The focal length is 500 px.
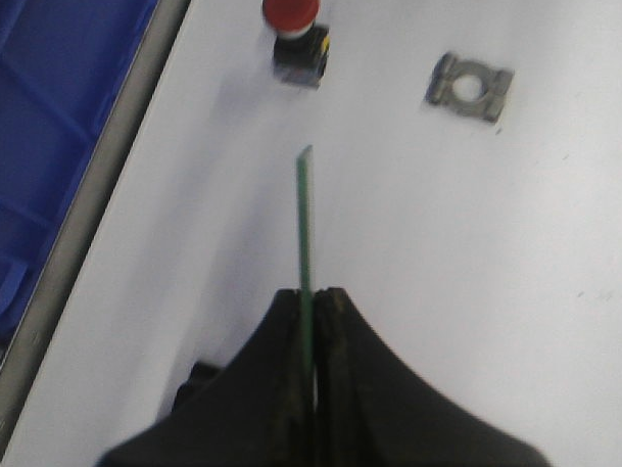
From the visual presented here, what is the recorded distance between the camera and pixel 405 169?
0.362 metres

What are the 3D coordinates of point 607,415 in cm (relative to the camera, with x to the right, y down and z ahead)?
(17.8, 10.9, 30.9)

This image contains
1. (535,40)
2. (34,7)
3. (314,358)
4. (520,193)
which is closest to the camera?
(314,358)

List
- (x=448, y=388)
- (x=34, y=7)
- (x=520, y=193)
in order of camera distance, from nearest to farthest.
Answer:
(x=34, y=7) < (x=448, y=388) < (x=520, y=193)

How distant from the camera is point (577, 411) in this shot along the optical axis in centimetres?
31.2

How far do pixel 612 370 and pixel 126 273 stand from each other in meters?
0.330

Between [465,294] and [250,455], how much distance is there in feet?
0.989

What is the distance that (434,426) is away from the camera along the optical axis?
0.216ft

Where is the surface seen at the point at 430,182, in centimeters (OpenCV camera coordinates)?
(8.5, -3.7, 35.8)

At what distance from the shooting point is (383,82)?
0.381 m

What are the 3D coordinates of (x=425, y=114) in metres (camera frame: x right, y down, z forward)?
(0.085, -0.088, 0.370)

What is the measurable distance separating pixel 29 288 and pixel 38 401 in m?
0.080

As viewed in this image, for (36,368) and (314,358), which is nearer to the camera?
(314,358)

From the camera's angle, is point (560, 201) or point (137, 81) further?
point (137, 81)

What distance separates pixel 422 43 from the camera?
385mm

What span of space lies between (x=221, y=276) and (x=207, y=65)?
6.84 inches

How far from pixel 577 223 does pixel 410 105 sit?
0.462 feet

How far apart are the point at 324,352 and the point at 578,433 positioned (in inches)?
10.99

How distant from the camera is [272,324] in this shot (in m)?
0.102

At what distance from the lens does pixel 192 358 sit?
13.80 inches

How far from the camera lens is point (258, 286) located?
35.7cm

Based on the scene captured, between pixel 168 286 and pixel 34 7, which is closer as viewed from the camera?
pixel 34 7

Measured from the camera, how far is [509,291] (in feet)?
1.093
